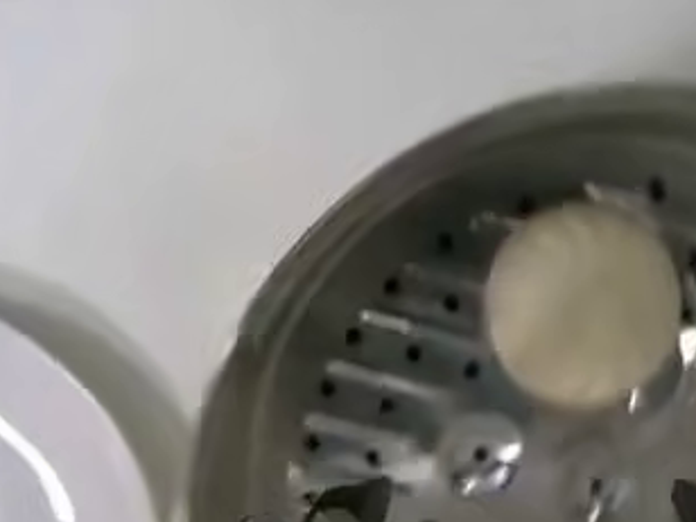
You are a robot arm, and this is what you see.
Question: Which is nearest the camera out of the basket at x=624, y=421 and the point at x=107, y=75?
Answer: The basket at x=624, y=421 is in front.

